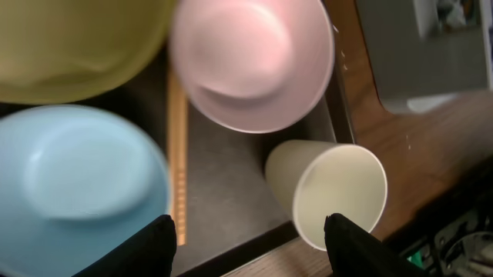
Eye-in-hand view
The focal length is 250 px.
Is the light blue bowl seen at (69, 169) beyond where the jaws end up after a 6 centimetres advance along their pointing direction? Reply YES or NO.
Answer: YES
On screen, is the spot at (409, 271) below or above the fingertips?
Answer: below
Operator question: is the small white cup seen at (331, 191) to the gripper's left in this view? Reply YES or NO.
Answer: NO
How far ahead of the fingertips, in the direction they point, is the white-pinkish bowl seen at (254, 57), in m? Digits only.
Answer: 0.160
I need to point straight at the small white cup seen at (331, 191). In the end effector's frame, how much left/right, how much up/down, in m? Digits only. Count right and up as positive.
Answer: (0.070, -0.059)
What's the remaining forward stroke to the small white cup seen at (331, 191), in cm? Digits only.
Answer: 9.7
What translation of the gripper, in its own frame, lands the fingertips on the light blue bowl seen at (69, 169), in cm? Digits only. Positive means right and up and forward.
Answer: (-14.0, -3.5, 9.3)
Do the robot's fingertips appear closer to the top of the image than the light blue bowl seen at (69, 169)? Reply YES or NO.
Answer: NO
